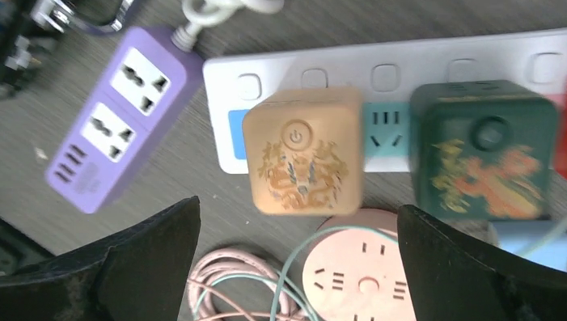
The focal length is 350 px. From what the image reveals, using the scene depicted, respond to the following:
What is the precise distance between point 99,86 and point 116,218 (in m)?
0.134

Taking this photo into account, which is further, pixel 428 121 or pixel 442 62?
pixel 442 62

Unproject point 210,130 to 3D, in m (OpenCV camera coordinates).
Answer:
(-0.056, -0.023, 0.274)

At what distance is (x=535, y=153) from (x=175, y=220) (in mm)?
146

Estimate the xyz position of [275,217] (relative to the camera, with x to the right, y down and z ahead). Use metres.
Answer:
(-0.006, 0.047, 0.287)

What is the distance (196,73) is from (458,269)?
0.206 metres

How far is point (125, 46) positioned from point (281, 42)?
101mm

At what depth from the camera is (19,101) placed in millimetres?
310

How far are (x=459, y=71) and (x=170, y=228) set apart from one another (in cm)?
17.0

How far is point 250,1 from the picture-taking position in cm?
19.1

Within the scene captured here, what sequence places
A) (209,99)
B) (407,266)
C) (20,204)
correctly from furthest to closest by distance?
(20,204) > (209,99) > (407,266)

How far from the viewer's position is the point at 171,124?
0.279 m

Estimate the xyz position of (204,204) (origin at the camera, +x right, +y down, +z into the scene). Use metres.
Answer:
(-0.067, 0.038, 0.300)

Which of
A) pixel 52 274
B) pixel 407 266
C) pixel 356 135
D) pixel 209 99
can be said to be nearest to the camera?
pixel 52 274

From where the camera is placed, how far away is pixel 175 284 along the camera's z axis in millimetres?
124

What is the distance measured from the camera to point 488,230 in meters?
0.243

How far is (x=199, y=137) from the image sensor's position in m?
0.279

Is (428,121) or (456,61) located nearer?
(428,121)

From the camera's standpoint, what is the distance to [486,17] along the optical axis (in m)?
0.203

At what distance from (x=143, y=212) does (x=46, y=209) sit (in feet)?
0.351

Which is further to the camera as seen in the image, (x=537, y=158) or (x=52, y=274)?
(x=537, y=158)

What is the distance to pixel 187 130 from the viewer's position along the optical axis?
0.917ft

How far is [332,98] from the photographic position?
173 millimetres
